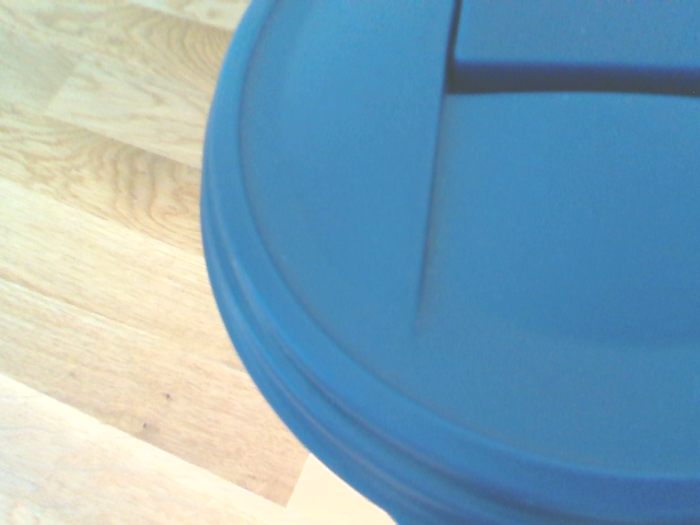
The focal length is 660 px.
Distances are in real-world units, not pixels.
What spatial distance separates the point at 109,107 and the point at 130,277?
4.80 inches

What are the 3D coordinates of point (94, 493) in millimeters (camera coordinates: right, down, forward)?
(-129, 120, 338)

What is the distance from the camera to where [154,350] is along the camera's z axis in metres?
0.368

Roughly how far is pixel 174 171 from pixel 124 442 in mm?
164

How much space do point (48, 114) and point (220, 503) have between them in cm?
27.3

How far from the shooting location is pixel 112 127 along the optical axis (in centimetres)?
42.8

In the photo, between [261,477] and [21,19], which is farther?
[21,19]

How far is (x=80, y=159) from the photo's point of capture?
42.1 centimetres

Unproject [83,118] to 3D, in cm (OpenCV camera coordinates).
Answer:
(-17.3, -8.9, 43.2)

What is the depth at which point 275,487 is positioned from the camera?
333 mm

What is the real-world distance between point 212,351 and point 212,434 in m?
0.045

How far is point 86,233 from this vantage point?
40.0 cm

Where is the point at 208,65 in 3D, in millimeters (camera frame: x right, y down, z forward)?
(-94, -126, 440)

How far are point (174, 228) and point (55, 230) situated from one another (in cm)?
7.2

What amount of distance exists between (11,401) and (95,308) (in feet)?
0.211

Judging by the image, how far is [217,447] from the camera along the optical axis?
13.50 inches

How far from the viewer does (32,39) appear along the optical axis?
1.508 feet

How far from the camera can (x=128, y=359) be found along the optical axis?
367mm

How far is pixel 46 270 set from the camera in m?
0.390
